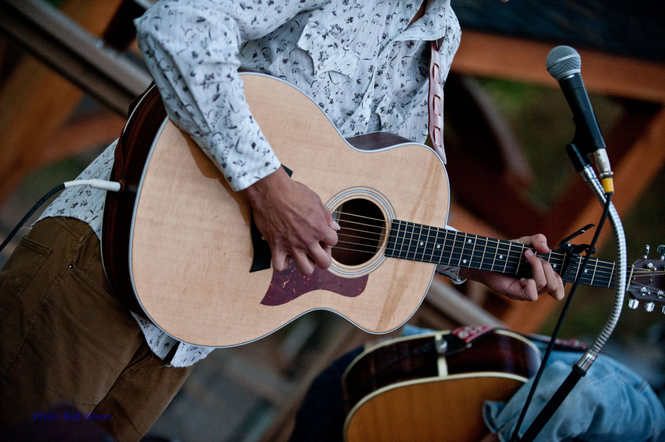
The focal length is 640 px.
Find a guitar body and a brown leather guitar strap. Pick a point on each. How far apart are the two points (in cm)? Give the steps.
Guitar body: at (222, 246), depth ≈ 80.2 cm
Brown leather guitar strap: at (436, 102), depth ≈ 95.7 cm
Offset across the image ≈ 36.0 cm
Depth offset = 95.7 - 80.2 = 15.5 cm
Straight-line distance = √(offset across the image² + depth offset²) = √(36.0² + 15.5²) = 39.2 cm
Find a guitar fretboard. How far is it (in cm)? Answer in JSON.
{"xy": [488, 254], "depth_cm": 98.9}
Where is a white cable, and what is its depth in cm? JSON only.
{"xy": [95, 184], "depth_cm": 74.6}
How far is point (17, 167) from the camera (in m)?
1.41
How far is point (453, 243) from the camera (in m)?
0.96
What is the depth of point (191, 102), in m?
0.72
